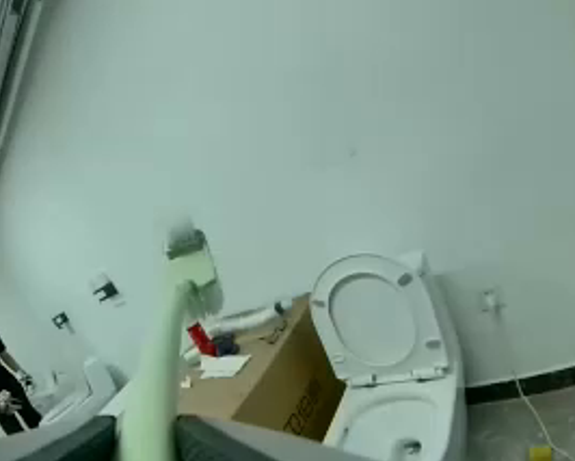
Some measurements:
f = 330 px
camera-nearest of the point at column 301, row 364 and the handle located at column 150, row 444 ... The handle located at column 150, row 444.
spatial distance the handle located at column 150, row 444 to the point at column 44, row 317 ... 349.3 centimetres.
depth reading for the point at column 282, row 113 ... 111.2 centimetres.
